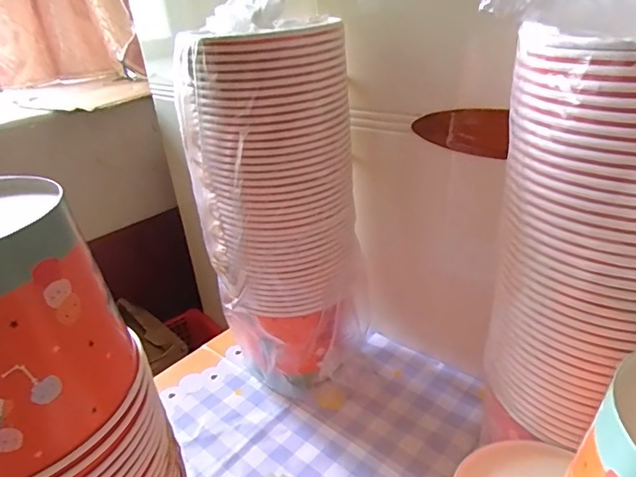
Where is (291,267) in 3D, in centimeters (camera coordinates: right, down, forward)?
(-2.9, 3.2, 51.3)

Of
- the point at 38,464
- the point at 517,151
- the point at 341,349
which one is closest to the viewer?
the point at 38,464

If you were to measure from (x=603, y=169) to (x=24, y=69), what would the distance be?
1737 millimetres

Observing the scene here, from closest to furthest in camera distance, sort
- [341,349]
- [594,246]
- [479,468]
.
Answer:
[594,246], [479,468], [341,349]

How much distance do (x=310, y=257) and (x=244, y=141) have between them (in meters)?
0.14

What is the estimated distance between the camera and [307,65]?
0.44m

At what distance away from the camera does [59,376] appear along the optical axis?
0.27 m

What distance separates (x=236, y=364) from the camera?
67.8 centimetres

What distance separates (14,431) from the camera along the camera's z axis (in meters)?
0.25

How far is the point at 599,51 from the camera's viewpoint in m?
0.25

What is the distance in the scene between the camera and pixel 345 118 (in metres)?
0.50

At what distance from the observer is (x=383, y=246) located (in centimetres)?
67.0

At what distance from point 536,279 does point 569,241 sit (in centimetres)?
3.8

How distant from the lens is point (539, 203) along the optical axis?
308 millimetres

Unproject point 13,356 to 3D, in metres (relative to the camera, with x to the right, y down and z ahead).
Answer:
(-0.159, 0.061, 0.247)

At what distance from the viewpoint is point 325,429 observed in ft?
1.85

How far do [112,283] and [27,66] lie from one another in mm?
892

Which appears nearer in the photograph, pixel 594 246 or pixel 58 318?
pixel 58 318

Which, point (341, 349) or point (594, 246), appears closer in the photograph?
point (594, 246)

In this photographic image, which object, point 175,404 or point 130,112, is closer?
point 175,404

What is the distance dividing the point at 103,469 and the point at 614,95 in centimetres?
37.1

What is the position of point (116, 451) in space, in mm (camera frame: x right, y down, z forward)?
(-130, 138, 305)

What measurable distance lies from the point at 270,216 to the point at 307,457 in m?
0.28
